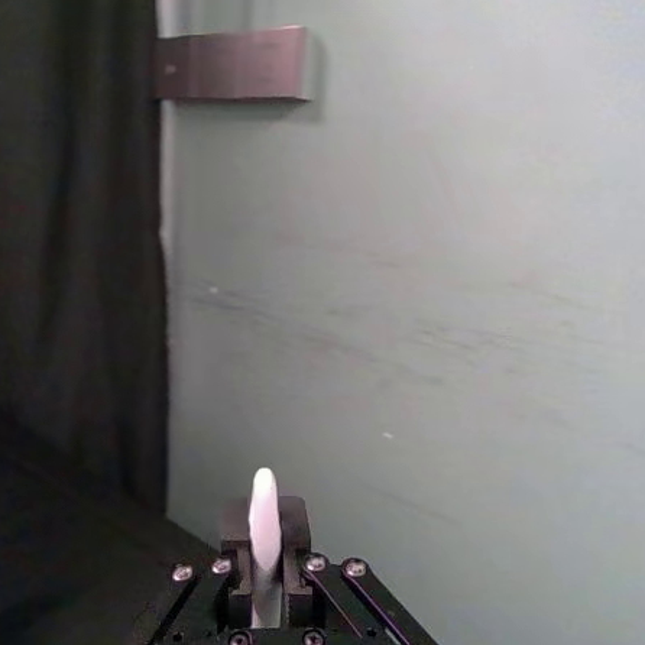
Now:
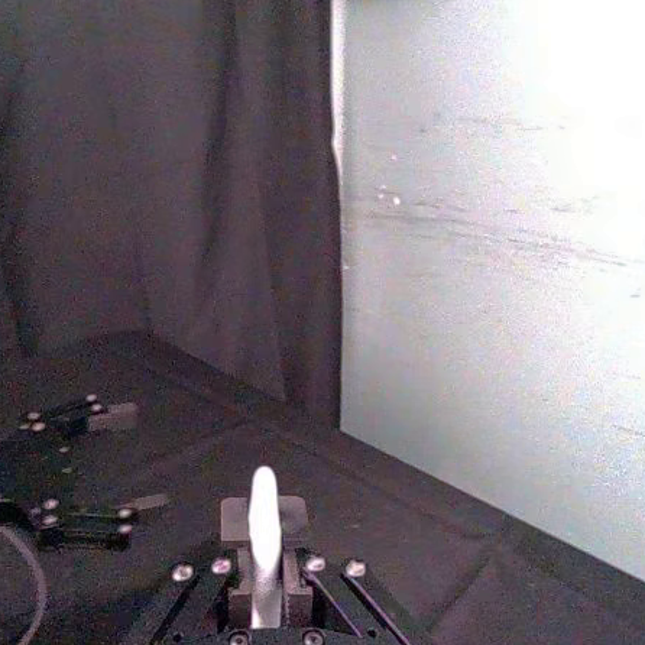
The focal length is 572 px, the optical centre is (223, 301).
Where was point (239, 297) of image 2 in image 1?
[75, 366]
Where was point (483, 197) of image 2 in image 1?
[279, 295]
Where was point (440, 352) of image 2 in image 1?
[248, 421]
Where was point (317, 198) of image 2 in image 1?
[148, 282]
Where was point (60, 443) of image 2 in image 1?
out of view
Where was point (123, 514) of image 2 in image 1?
out of view
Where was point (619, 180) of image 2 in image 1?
[371, 295]
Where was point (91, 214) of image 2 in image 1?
out of view
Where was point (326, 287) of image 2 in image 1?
[155, 359]
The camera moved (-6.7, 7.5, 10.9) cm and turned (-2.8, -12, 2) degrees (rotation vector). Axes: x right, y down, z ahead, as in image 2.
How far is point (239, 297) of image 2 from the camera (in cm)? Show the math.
In image 1: (75, 366)
Lens distortion: small
Without the rotation = (75, 366) rotated by (2.8, 12, -2) degrees = (200, 339)
Disparity in y = 339 − 297 = 42 px
Pixels from centre = 339 − 301 = 38 px
Depth = (focal length × move down − pixels from centre × move ahead) / disparity = (572 × 7.5 − 38 × 10.9) / 42 = (4290 − 414.2) / 42 = 3875.8 / 42 = 92.3 cm
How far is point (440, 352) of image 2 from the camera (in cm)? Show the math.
In image 1: (248, 421)
Lens distortion: small
Without the rotation = (248, 421) rotated by (2.8, 12, -2) degrees = (374, 392)
Disparity in x = 374 − 440 = -66 px
Pixels from centre = 374 − 223 = 151 px
Depth = (focal length × move right − pixels from centre × move ahead) / disparity = (572 × (-6.7) − 151 × 10.9) / (-66) = (-3832.4 − 1645.9) / (-66) = -5478.3 / (-66) = 83.0 cm
